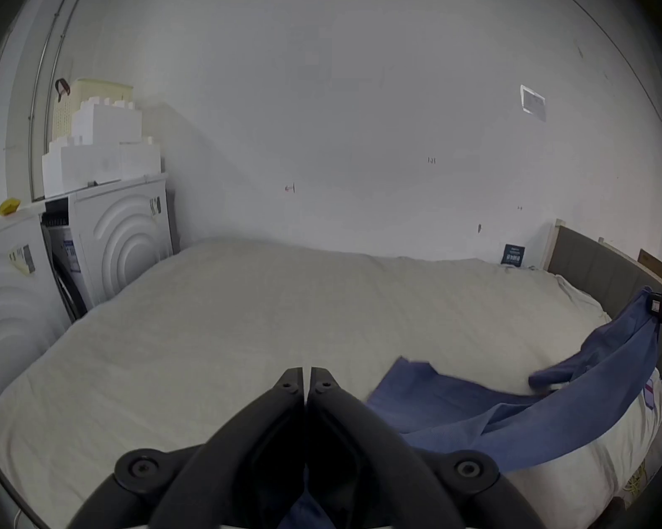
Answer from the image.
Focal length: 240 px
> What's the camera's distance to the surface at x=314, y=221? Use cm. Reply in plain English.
The camera sees the surface at x=314, y=221 at a depth of 110.7 cm.
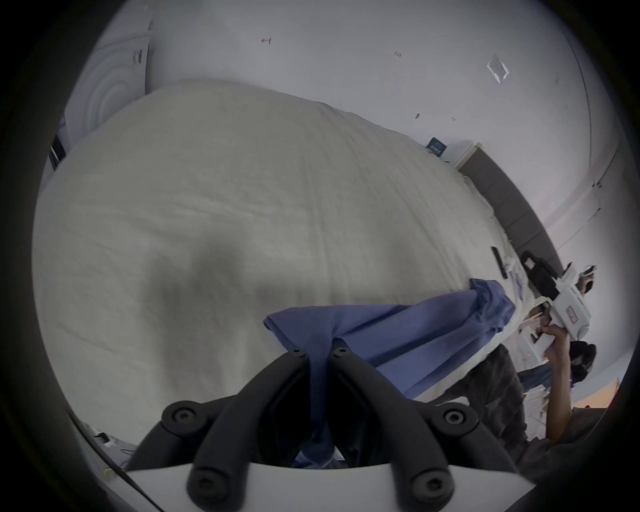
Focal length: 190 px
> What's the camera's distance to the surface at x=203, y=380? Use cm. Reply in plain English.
The camera sees the surface at x=203, y=380 at a depth of 13.8 cm.
